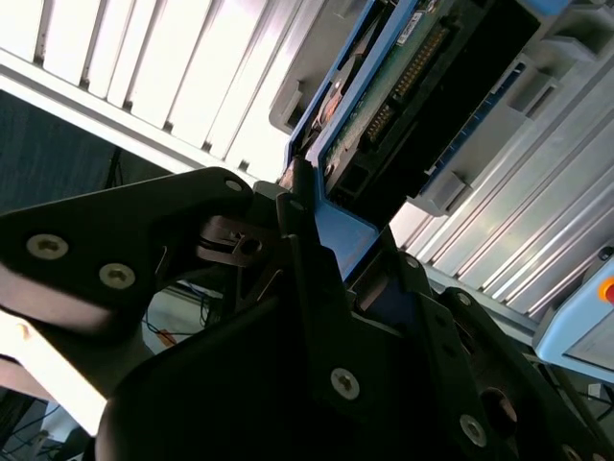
<question>Where along the depth axis is the point at (343, 190), counting from the camera? Roughly is fine. Don't use digits.</question>
<answer>Fourteen centimetres</answer>
<question>distance from the point at (343, 190) to the point at (34, 181)? Roughly is fine. Don't use digits.</question>
<answer>One hundred forty-nine centimetres</answer>
<question>Give me the range from the camera to the point at (122, 326). Roughly is fine. Don't use digits.</question>
<answer>Seven centimetres</answer>
<question>Next: the point at (461, 47) or the point at (565, 358), which is closer to the camera?</question>
<answer>The point at (461, 47)</answer>
